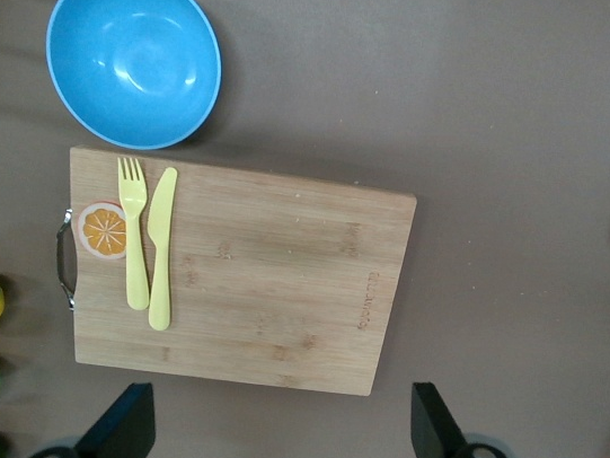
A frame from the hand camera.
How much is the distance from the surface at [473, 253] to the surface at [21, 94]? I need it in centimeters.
Around 46.0 centimeters
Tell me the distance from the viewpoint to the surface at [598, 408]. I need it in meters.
Around 0.523 meters
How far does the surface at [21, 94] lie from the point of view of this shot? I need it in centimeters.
Around 39.5 centimeters
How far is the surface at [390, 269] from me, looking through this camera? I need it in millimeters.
Around 443 millimeters
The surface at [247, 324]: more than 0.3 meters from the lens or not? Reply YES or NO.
YES
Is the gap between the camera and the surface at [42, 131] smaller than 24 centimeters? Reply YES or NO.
NO
